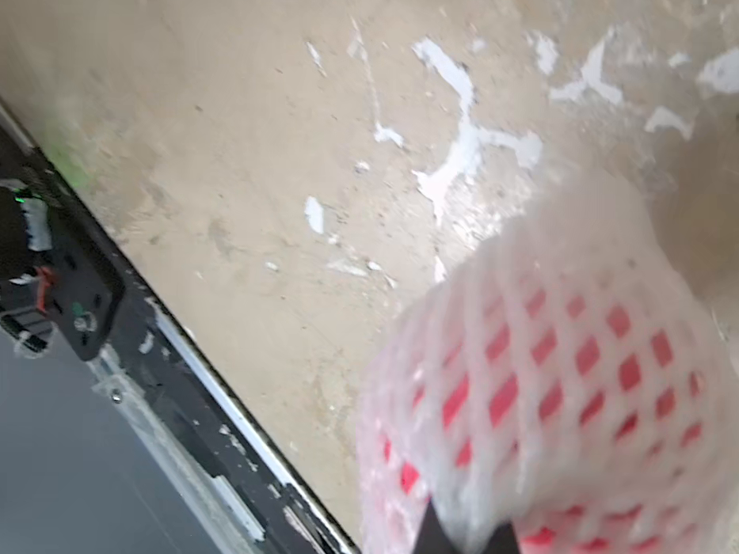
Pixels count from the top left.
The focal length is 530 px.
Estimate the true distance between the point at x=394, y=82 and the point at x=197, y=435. 0.256 metres
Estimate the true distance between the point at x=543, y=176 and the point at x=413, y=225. 0.066 metres
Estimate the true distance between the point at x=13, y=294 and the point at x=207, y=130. 0.226 metres
